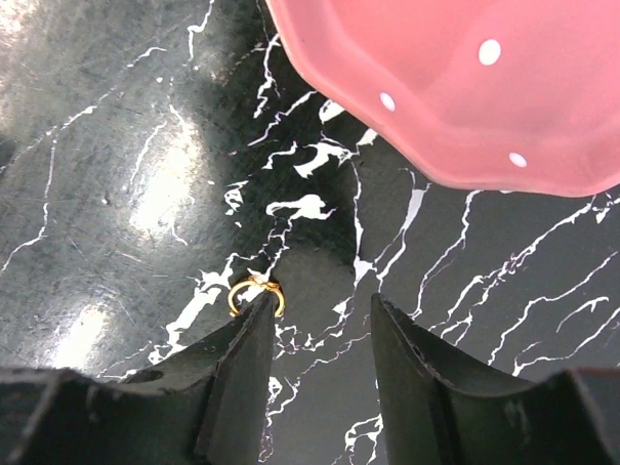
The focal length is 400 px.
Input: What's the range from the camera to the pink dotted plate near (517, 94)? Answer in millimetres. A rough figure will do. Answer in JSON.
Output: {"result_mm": 124}
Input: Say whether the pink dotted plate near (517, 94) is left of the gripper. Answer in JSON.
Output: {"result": false}
